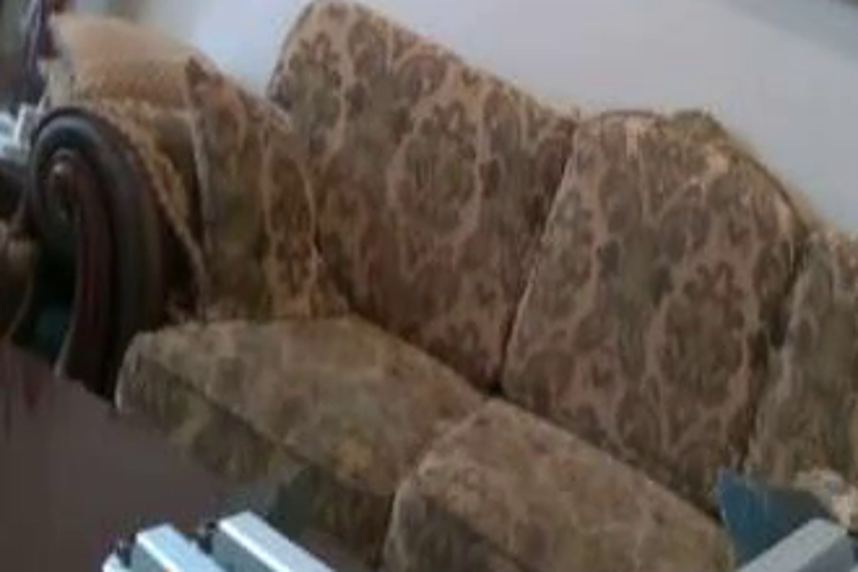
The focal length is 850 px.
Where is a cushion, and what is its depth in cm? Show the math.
Position in the image: (672, 240)
Opposite edges: (535, 258), (773, 334)
Size in the image = √((773 − 535)² + (334 − 258)²) = 250 px
Real size ≈ 53.4 cm
Depth = focal length × real size ÷ size in the image = 850 × 53.4 ÷ 250 = 181.6 cm
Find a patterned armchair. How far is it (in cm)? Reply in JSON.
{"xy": [422, 292], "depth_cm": 197.3}
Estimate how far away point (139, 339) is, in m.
1.516
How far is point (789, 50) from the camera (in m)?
2.104
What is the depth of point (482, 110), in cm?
202.5
